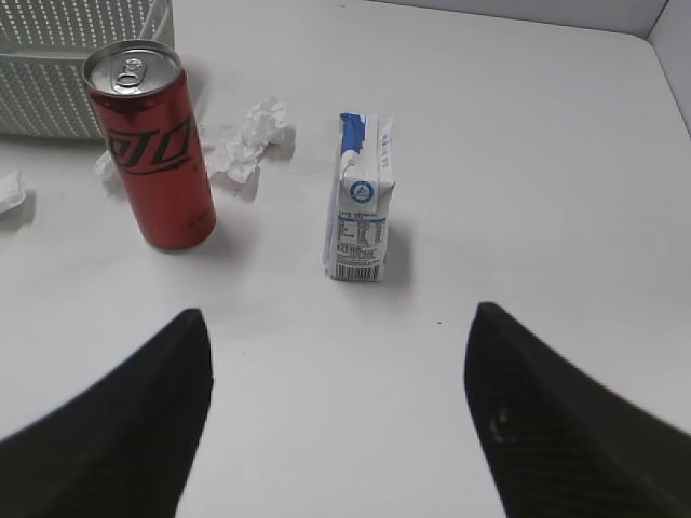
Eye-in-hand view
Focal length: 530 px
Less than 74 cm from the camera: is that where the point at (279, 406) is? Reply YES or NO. YES
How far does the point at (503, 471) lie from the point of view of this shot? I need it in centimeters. Around 10.2 cm
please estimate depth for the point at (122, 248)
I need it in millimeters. Around 394 mm
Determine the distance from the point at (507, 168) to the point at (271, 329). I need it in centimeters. Around 26.1 cm
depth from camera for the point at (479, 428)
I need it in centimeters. Around 11.4 cm
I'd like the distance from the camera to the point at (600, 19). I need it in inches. Around 25.5 in
